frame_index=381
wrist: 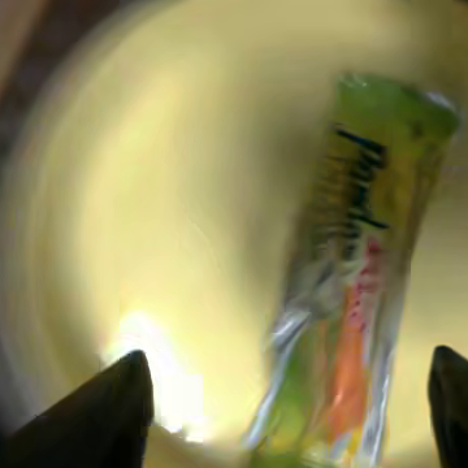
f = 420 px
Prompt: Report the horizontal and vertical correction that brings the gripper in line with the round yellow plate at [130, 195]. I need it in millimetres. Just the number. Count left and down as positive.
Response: (+54, -21)

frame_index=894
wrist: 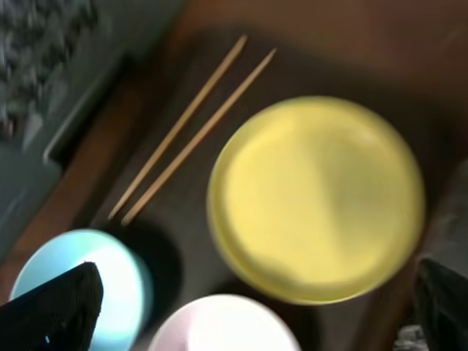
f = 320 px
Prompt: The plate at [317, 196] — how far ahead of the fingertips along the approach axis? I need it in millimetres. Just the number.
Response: 198

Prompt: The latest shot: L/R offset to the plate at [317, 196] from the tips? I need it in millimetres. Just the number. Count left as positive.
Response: -63

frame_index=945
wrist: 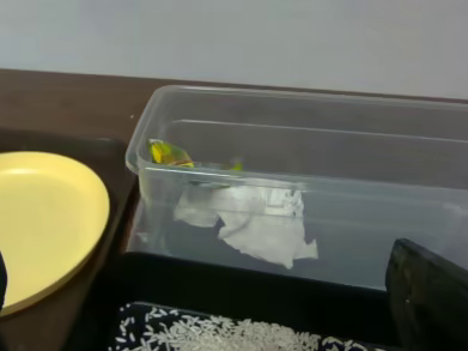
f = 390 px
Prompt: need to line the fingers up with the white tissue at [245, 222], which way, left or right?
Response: right

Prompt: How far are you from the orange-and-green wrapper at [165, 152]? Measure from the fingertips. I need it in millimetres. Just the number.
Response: 186

